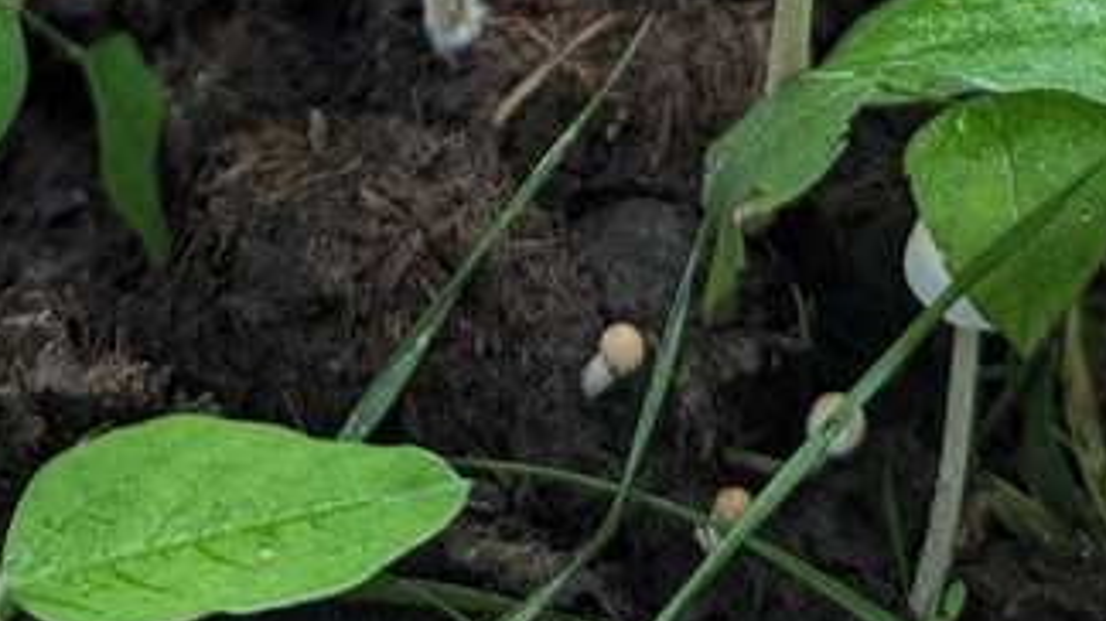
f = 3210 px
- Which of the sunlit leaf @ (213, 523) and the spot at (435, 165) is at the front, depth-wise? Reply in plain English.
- Closer: the sunlit leaf @ (213, 523)
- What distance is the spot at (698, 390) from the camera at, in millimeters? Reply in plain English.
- That's 502 millimeters.
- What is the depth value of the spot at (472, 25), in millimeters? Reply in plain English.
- Close to 542 millimeters.
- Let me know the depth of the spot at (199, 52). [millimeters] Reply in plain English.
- 571 millimeters from the camera.
